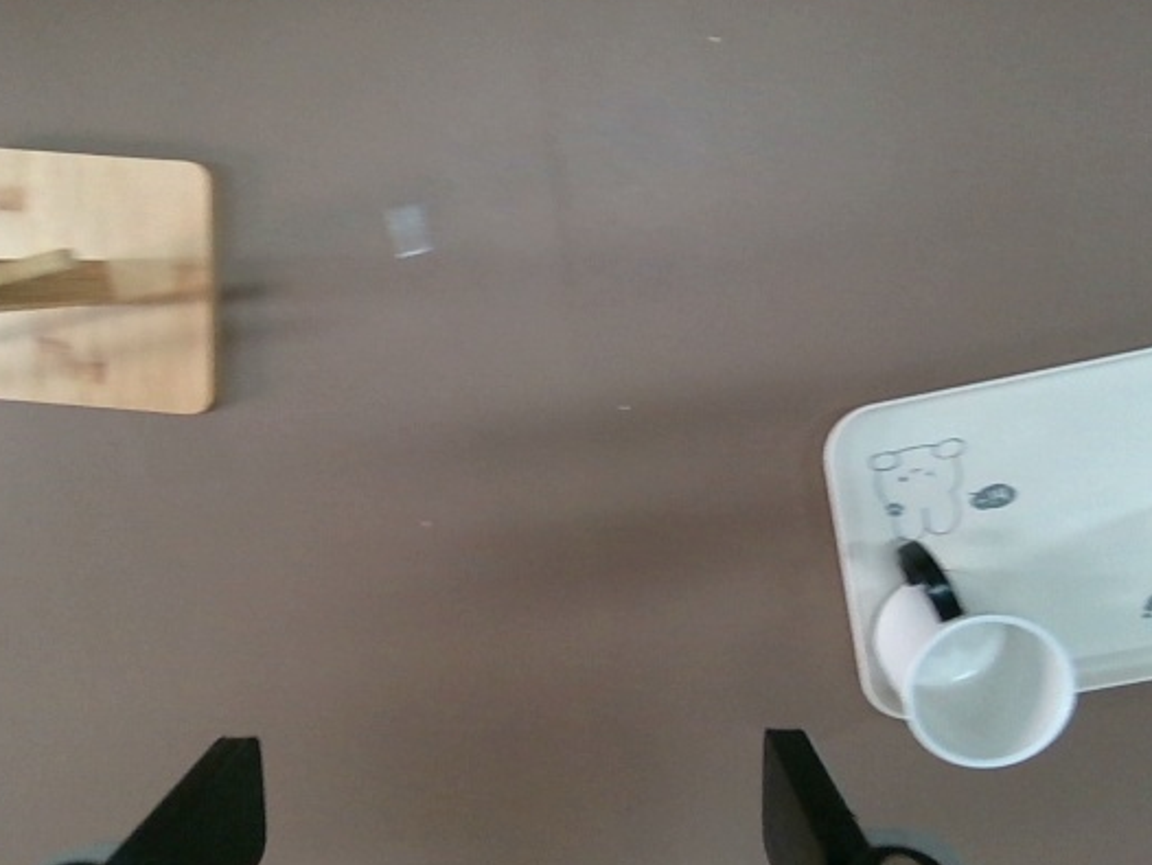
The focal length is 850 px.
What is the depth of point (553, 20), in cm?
50.6
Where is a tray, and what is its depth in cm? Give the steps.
Pixel: (1039, 482)
Endpoints: (1039, 373), (1094, 688)
Size in the image = √((1094 − 1039)² + (688 − 373)²) = 320 px
Actual size ≈ 21.6 cm
Distance = focal length × actual size ÷ size in the image = 850 × 21.6 ÷ 320 = 57.4 cm
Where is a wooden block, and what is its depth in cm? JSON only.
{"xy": [130, 213], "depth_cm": 53.1}
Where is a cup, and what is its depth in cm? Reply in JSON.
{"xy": [986, 684], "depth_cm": 52.6}
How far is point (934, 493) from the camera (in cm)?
54.3
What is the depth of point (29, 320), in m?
0.547
